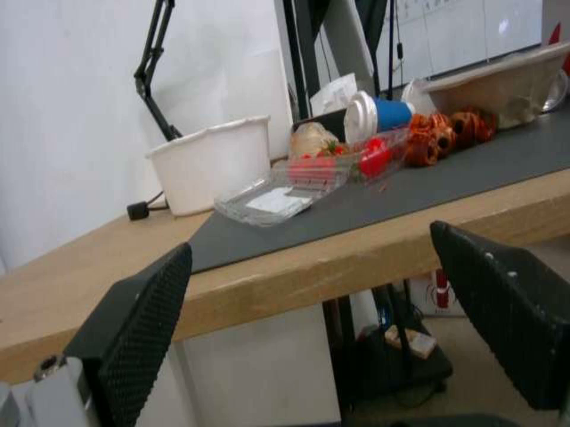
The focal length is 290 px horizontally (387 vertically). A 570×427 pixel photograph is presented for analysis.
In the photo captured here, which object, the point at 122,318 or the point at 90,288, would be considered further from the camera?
the point at 90,288

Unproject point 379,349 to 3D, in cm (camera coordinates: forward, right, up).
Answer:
(117.9, 37.5, -39.8)

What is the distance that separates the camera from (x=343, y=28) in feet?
4.352

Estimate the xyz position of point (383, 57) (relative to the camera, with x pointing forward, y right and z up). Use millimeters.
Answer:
(2430, 811, 1020)

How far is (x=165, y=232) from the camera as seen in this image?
40.3 centimetres

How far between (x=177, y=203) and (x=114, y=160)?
49.6cm

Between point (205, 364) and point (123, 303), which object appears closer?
point (123, 303)

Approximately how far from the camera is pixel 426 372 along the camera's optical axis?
1.030 meters

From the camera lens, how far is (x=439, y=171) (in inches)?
11.39

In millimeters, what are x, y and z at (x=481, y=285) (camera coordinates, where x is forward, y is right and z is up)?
(88, 59, -15)

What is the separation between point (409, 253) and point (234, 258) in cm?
12.1

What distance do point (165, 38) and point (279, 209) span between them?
2.158 ft

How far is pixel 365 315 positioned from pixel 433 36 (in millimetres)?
2115

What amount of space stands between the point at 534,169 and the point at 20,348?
37.9 centimetres

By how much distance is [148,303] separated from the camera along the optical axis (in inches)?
3.37

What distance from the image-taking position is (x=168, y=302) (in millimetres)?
99

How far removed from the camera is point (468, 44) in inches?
95.01

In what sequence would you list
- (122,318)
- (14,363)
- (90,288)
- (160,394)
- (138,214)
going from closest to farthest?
(122,318) < (14,363) < (90,288) < (138,214) < (160,394)

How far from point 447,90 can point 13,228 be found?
1151 millimetres

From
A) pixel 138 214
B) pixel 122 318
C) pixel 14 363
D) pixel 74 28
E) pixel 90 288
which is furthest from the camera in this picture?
pixel 74 28

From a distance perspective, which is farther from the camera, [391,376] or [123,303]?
[391,376]

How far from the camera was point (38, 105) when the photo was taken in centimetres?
79.1

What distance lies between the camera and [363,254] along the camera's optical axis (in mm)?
179
